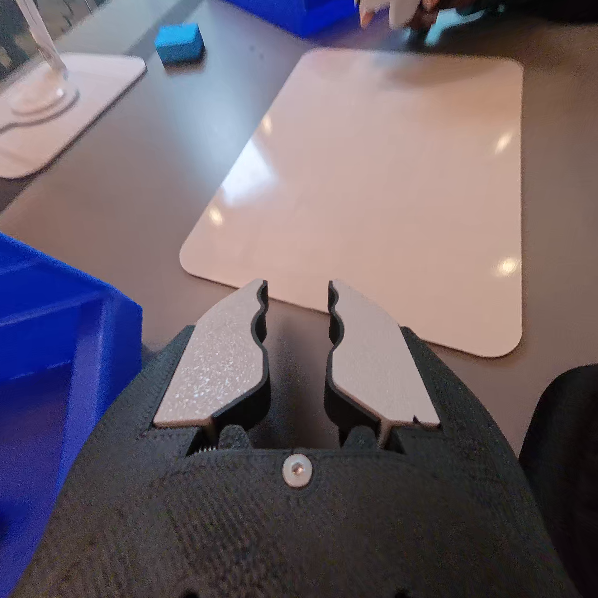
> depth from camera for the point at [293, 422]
5.4 inches
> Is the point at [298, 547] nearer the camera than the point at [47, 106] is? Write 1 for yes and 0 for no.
1
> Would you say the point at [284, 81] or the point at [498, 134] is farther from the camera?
the point at [284, 81]
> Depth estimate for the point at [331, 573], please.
1.5 inches
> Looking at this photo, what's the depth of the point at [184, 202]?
8.5 inches
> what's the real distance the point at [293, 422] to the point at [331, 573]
4.0 inches
